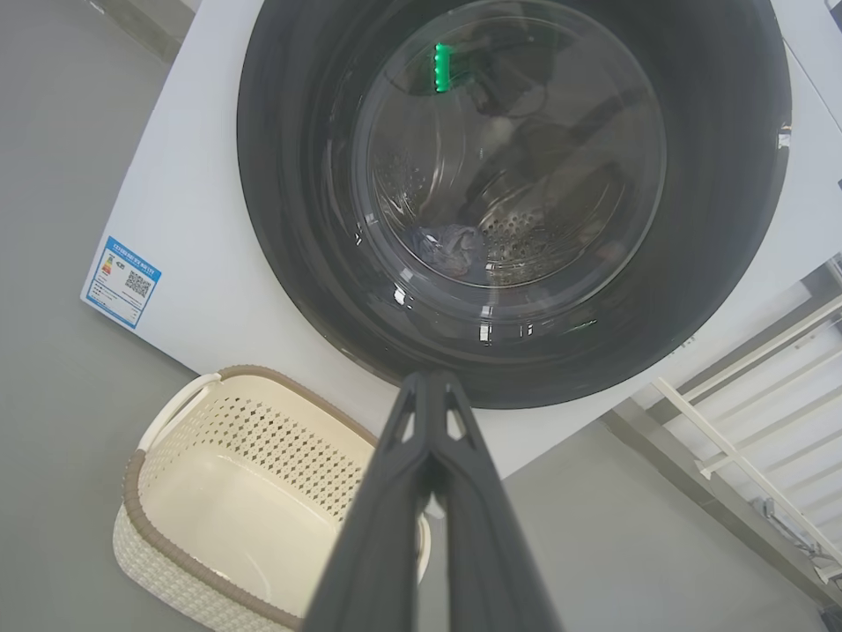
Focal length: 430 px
would the warning sticker at (x=123, y=280) be more than 20 centimeters across
True or false?
False.

